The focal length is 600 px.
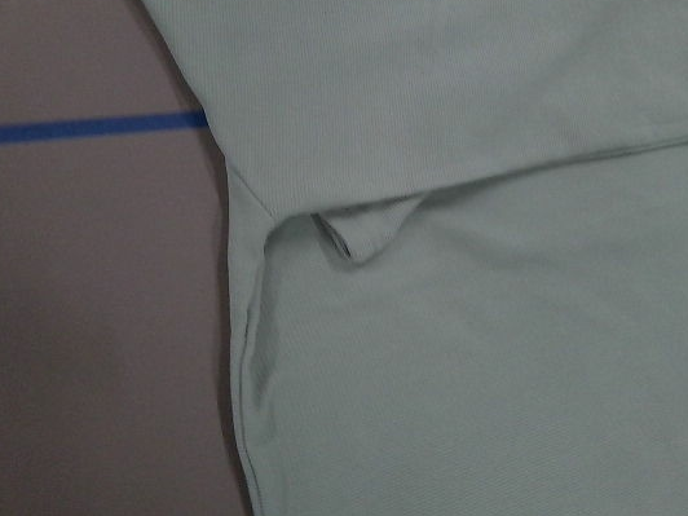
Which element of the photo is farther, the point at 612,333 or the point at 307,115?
the point at 612,333

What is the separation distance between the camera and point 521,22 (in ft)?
1.301

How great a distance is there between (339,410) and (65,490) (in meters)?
0.133

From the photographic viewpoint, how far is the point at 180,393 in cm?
29.8

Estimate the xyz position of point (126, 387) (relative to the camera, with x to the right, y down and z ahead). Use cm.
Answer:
(-10.5, 6.2, 29.3)

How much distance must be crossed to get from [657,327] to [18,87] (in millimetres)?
395

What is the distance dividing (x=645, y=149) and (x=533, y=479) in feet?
0.763

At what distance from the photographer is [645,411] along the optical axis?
371 mm

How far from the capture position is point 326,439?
31.4cm

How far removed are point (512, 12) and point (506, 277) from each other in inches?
7.10

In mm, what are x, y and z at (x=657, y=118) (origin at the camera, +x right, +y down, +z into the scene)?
(218, -97, 410)

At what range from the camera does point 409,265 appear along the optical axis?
1.132 feet

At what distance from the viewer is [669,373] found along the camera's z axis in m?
0.380

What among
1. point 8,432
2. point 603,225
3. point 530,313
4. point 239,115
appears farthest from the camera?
point 603,225

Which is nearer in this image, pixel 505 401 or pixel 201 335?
pixel 201 335

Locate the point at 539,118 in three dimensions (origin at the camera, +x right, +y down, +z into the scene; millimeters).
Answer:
(127, -90, 385)

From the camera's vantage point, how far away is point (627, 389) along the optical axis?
1.214 feet

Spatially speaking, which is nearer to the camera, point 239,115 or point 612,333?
point 239,115

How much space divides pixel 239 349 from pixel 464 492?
14.7cm

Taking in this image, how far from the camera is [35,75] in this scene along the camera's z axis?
0.313 metres

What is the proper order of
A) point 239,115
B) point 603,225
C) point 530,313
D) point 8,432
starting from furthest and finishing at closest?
1. point 603,225
2. point 530,313
3. point 239,115
4. point 8,432

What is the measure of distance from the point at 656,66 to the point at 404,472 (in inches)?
12.95

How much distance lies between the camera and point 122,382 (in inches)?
11.56
